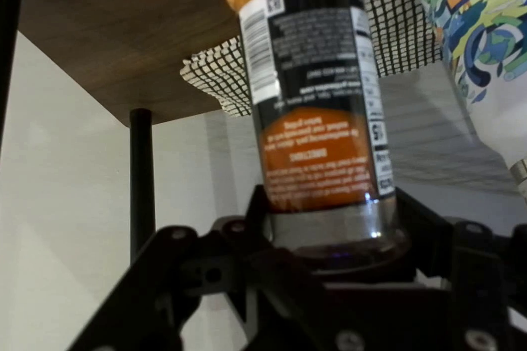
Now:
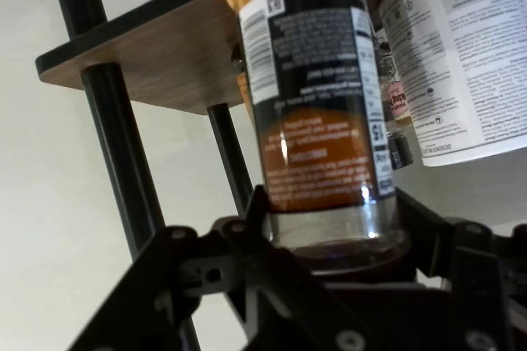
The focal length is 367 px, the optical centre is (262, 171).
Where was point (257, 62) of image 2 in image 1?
moved
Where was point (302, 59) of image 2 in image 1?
moved
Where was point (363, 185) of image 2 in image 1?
moved
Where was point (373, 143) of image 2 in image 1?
moved
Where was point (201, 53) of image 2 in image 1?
out of view
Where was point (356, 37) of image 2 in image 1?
moved
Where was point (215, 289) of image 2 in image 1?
on the gripper
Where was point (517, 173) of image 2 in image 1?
out of view
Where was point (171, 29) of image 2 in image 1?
out of view
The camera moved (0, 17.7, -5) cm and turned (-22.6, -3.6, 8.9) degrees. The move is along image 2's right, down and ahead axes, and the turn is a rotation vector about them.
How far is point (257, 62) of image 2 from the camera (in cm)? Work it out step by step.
In image 1: it moved, so can't triangulate
Depth by eye ≈ 13.2 cm
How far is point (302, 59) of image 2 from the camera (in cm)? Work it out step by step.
In image 1: it moved, so can't triangulate
Depth by eye ≈ 12.3 cm
